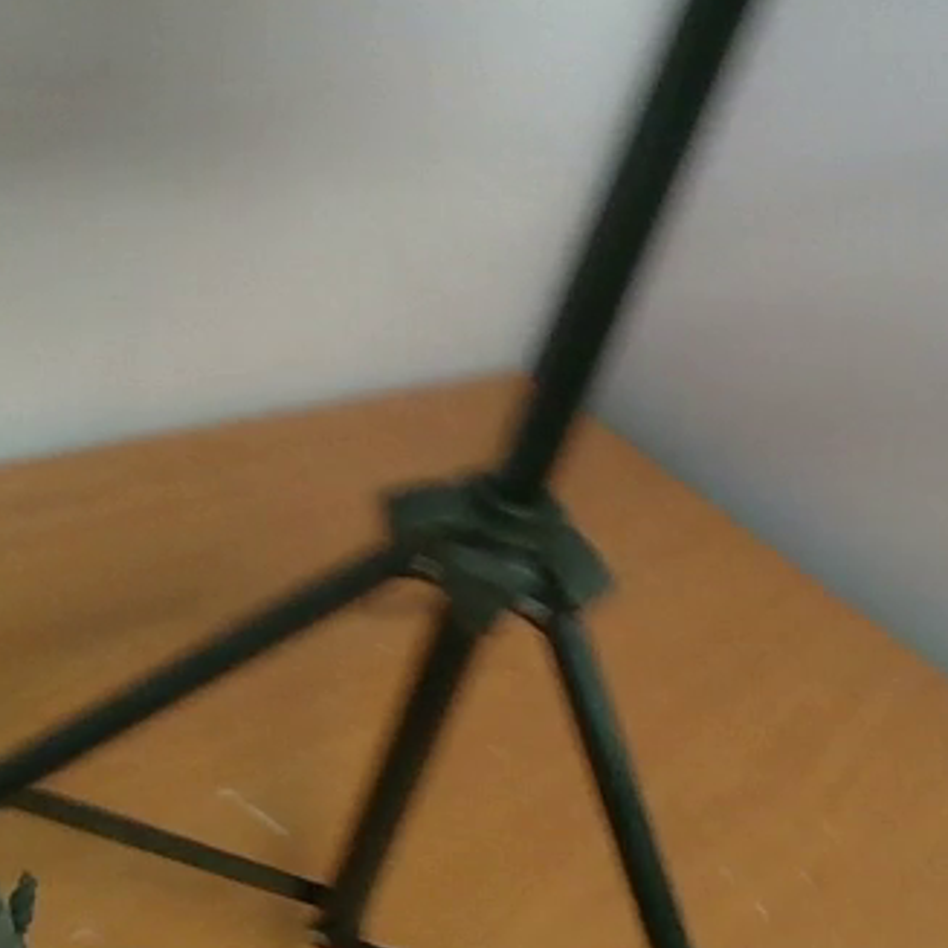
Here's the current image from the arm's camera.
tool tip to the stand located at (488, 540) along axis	19.5cm
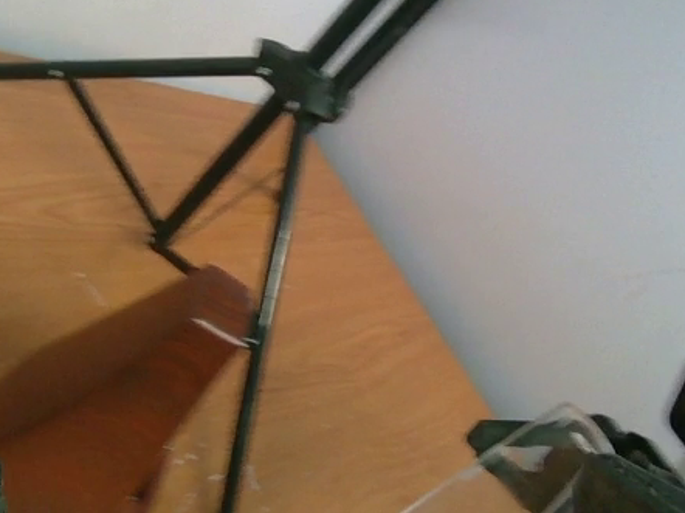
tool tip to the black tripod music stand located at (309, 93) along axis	34.0cm
